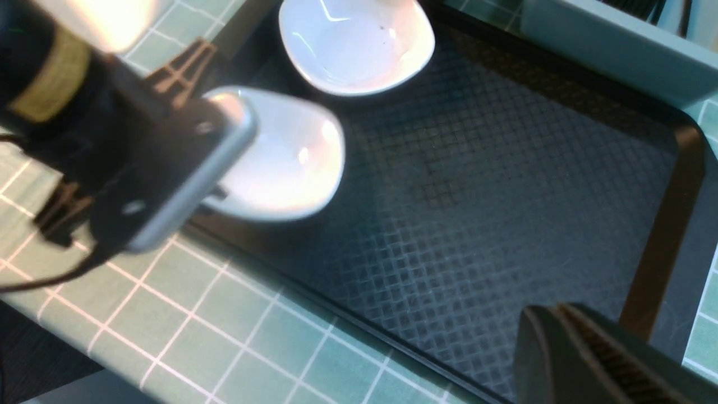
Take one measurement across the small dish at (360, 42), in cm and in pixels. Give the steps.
Physical span ~ 12.7 cm
Edge pixels: (285, 48), (433, 48)
Span in pixels = 433 - 285 = 148 px
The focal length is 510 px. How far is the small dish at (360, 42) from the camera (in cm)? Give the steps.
Distance from the camera = focal length * physical span / span in pixels = 510 * 12.7 / 148 = 43.8 cm
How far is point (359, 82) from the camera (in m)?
0.445
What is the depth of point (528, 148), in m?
0.444
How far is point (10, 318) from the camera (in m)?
1.110
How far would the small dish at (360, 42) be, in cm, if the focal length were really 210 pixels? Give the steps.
Distance from the camera = focal length * physical span / span in pixels = 210 * 12.7 / 148 = 18.0 cm
